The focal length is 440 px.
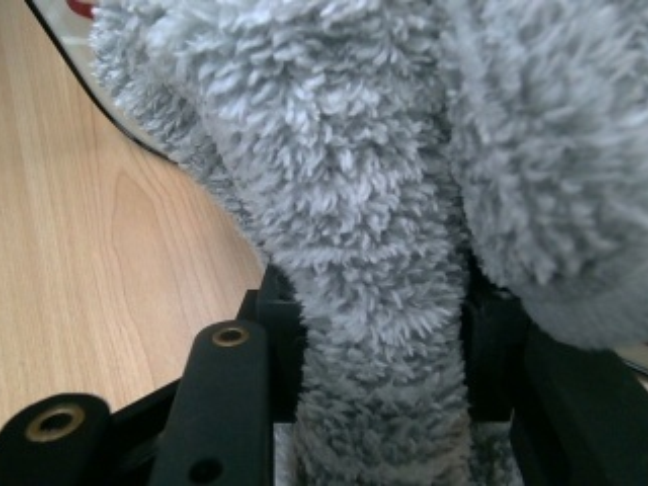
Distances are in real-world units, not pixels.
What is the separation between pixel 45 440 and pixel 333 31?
6.6cm

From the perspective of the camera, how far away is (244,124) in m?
0.069

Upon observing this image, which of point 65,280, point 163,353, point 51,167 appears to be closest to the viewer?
point 163,353

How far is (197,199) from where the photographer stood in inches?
7.02

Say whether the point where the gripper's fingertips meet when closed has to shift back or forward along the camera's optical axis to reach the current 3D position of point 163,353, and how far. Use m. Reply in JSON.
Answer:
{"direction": "forward", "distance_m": 0.050}

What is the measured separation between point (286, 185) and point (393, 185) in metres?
0.017

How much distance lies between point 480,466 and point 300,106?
73 millimetres

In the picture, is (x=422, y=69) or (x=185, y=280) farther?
(x=185, y=280)

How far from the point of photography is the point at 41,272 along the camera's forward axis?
7.50 inches

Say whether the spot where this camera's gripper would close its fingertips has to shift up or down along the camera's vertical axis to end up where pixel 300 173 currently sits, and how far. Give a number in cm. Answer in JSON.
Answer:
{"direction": "up", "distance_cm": 1.7}

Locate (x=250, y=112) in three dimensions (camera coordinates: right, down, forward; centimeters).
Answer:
(-1.1, -2.0, 6.8)

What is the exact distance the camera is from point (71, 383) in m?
0.169

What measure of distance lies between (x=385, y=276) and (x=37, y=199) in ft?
0.640

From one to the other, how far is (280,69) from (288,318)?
0.041 m

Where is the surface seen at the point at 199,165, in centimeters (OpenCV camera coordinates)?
(-2.5, -1.6, 8.8)

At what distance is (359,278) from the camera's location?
72 mm

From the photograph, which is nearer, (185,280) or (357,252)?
(357,252)

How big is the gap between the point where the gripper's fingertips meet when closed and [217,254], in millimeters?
77

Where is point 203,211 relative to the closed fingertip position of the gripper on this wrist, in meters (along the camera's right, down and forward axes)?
(-0.060, -0.019, 0.064)

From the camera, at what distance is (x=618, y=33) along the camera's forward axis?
0.169ft

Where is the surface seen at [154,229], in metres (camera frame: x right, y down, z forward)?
(-0.068, -0.005, 0.180)

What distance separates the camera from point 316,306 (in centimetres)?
7.6

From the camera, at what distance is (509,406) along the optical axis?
0.077 m

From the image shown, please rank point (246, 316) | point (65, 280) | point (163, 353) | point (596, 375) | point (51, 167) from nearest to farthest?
1. point (596, 375)
2. point (246, 316)
3. point (163, 353)
4. point (65, 280)
5. point (51, 167)

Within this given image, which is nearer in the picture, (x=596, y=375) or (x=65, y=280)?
(x=596, y=375)

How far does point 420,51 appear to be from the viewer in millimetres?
64
